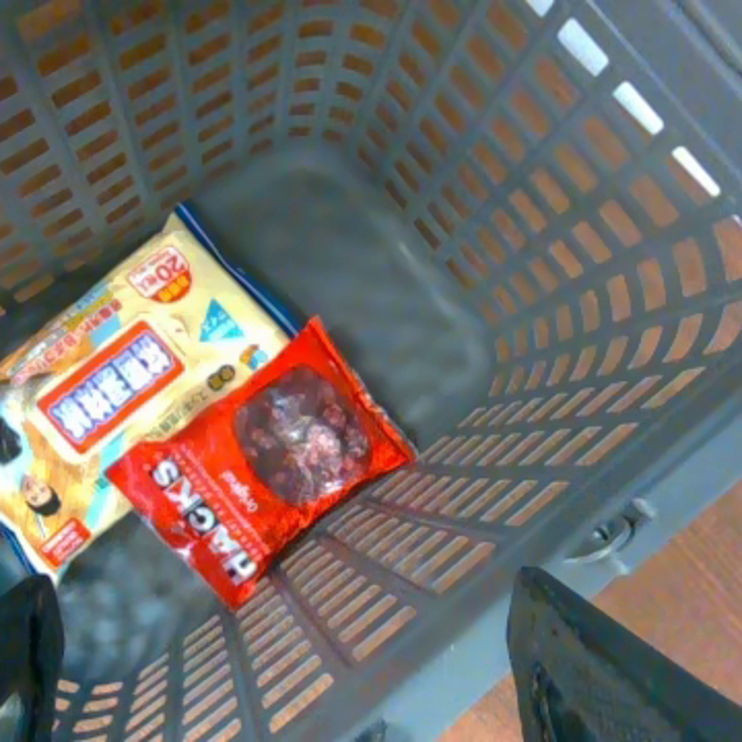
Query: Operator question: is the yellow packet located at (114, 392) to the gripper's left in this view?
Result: Yes
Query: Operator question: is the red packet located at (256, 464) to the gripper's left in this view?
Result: Yes
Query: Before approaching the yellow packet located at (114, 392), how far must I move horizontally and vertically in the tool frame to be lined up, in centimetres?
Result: Go 10.7 cm left and 12.0 cm down.
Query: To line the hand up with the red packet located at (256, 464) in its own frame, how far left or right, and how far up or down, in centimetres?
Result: Shift 1.9 cm left and 15.8 cm down.
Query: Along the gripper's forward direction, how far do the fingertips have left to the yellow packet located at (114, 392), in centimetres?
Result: Estimated 29.2 cm.
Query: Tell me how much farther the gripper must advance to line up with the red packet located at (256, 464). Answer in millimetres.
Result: About 271 mm, forward only.
